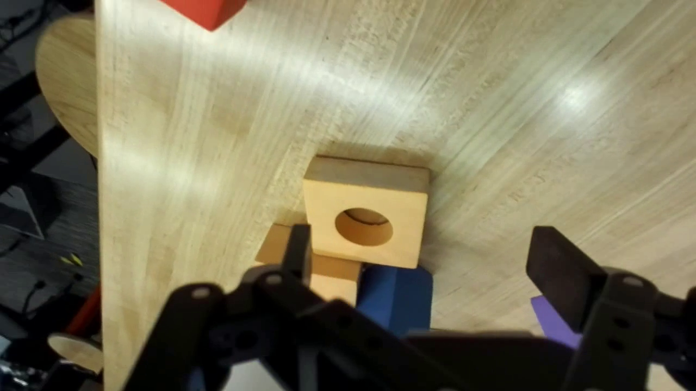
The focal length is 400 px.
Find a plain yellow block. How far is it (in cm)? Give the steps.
Location: (366, 196)
Edges: (305, 205), (424, 219)
Size in the image = √((424 - 305)² + (219 - 205)²) = 120 px
True size ≈ 7.5 cm
Depth = focal length × true size / size in the image = 400 × 7.5 / 120 = 25.0 cm
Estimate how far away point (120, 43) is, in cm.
23.4
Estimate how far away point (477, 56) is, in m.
0.191
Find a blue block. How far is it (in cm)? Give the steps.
Location: (395, 292)
Edges: (357, 300), (431, 302)
Size in the image = √((431 - 357)² + (302 - 300)²) = 74 px
True size ≈ 5.5 cm
Depth = focal length × true size / size in the image = 400 × 5.5 / 74 = 29.7 cm
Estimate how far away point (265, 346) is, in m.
0.114
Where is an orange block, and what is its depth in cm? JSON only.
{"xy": [334, 277], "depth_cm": 27.9}
